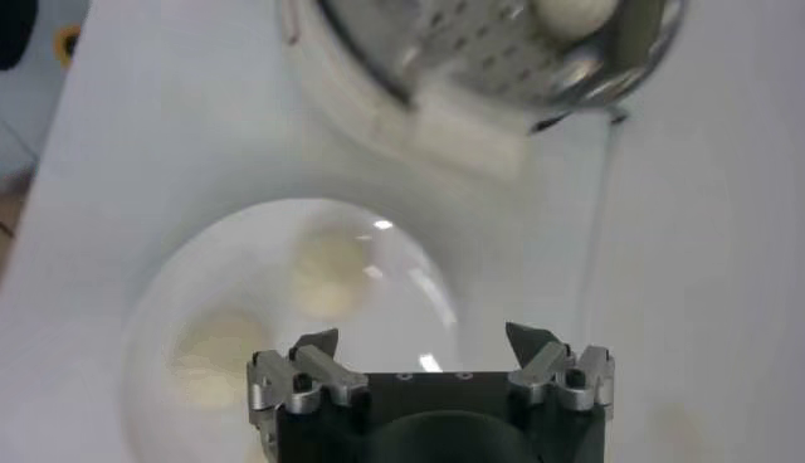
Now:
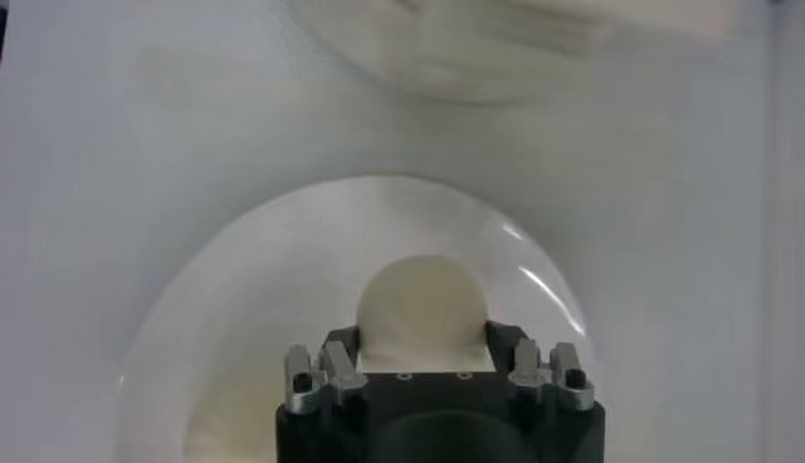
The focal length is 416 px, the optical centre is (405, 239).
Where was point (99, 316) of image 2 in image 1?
[109, 264]
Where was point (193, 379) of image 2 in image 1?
[171, 317]
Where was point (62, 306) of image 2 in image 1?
[83, 253]
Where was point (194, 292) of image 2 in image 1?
[184, 258]
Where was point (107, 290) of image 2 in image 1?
[118, 247]
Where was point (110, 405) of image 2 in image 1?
[106, 327]
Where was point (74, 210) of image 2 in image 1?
[103, 188]
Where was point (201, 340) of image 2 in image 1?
[182, 291]
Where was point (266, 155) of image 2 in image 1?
[246, 173]
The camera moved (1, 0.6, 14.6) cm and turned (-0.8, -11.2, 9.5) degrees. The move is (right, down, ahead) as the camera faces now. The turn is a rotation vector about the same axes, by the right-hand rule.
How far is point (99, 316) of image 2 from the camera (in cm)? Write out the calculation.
Match in image 1: (109, 264)
Lens distortion: small
With the camera's turn undone = (109, 264) rotated by (0.8, 11.2, -9.5) degrees = (224, 293)
Shift in x = 224 − 99 = 125 px
Pixels from centre = 224 − 405 = -181 px
Depth = (focal length × move right − pixels from centre × move ahead) / shift = (416 × 1 − (-181) × 14.6) / 125 = (416 − (-2642.6)) / 125 = 3058.6 / 125 = 24.5 cm
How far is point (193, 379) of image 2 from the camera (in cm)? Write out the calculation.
Match in image 1: (171, 317)
Lens distortion: small
With the camera's turn undone = (171, 317) rotated by (0.8, 11.2, -9.5) degrees = (283, 333)
Shift in x = 283 − 193 = 90 px
Pixels from centre = 283 − 405 = -122 px
Depth = (focal length × move right − pixels from centre × move ahead) / shift = (416 × 1 − (-122) × 14.6) / 90 = (416 − (-1781.2)) / 90 = 2197.2 / 90 = 24.4 cm
